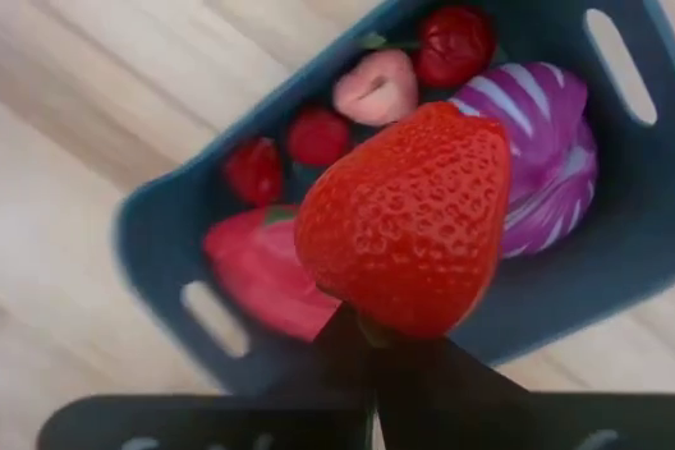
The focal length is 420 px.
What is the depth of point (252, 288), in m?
0.144
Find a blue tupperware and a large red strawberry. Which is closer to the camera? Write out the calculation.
Blue tupperware: pixel (643, 192), depth: about 11.6 cm
Large red strawberry: pixel (407, 219), depth: about 7.6 cm
Comparison: 7.6 < 11.6
Answer: large red strawberry
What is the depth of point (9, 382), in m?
0.253
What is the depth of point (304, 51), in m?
0.157
